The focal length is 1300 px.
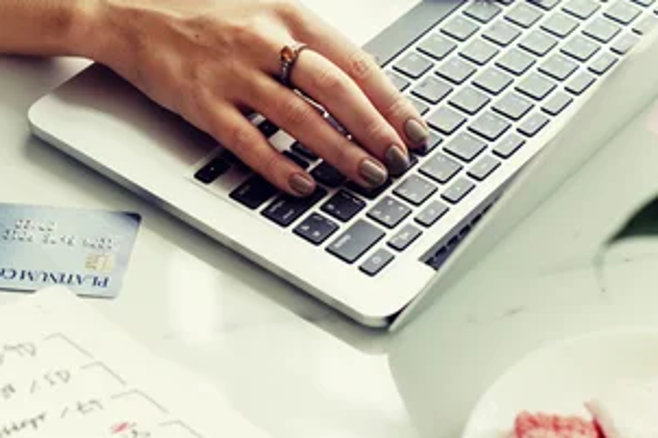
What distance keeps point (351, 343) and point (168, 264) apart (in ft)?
0.39

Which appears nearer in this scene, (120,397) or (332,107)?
(120,397)

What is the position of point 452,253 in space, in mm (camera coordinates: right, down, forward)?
(67, 19, 706)

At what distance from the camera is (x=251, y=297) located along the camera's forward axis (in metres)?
0.73

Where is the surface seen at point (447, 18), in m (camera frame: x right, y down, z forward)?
(0.08, -0.14, 0.88)

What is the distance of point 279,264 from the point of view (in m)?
0.72

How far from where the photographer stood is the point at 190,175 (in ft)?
2.56

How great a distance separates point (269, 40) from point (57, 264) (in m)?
0.19

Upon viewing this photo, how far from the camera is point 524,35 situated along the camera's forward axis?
2.82 ft

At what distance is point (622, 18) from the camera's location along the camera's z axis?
865 mm

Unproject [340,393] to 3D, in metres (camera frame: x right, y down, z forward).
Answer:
(0.01, 0.09, 0.68)

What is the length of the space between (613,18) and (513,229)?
0.69ft

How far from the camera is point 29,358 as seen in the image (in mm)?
664

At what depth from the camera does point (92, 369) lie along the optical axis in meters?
0.66

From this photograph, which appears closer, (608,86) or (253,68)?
(608,86)

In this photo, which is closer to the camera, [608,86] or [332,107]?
[608,86]

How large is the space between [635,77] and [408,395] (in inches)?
8.0

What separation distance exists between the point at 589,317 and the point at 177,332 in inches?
8.9

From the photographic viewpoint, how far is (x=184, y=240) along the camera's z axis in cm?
76

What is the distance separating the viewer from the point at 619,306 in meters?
0.72

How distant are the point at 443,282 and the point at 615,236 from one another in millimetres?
265
